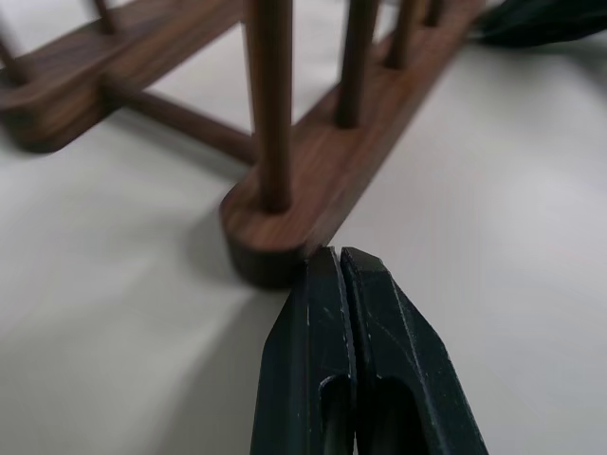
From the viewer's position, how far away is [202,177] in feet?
0.42

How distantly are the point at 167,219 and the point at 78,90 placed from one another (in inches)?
2.55

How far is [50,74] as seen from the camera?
13.2 centimetres

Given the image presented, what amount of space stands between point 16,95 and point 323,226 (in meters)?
0.11

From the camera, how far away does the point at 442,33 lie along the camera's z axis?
162mm

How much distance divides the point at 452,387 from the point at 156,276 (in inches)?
3.14

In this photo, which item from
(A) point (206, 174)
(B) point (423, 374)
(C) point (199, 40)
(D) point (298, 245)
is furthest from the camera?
(C) point (199, 40)

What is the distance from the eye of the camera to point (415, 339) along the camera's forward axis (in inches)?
2.50

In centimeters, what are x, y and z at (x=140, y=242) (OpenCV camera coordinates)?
(-4.8, 0.4, 11.0)

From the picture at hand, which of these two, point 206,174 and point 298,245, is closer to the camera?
point 298,245

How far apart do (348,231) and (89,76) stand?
0.11m

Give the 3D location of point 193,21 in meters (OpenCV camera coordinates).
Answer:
(-0.051, -0.097, 0.173)

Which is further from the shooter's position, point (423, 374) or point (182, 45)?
point (182, 45)

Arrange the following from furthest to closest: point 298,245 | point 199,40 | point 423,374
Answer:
point 199,40
point 298,245
point 423,374

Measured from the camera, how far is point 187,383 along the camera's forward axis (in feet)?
0.29

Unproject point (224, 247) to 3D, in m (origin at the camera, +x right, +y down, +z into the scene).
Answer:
(-0.023, 0.006, 0.111)

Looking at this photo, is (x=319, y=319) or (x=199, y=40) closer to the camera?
(x=319, y=319)

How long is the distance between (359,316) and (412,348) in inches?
0.40

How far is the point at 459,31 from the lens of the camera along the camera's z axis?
6.53 inches

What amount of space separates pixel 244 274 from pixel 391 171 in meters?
0.07

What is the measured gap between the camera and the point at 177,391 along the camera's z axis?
0.284 ft

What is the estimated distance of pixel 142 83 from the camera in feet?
0.50

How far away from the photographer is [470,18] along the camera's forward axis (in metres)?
0.18
